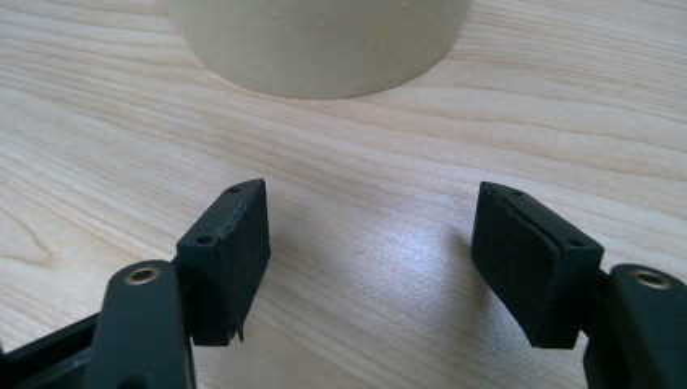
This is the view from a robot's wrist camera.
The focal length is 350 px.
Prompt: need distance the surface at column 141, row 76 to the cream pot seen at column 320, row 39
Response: 7.9 centimeters

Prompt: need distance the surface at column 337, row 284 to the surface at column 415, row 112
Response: 7.1 centimeters

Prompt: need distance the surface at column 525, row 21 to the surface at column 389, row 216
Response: 11.9 centimeters

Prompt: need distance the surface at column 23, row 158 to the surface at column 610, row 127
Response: 21.1 centimeters

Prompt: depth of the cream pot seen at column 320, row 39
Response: 11.3 centimeters

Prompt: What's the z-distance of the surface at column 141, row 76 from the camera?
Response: 14.1 centimeters

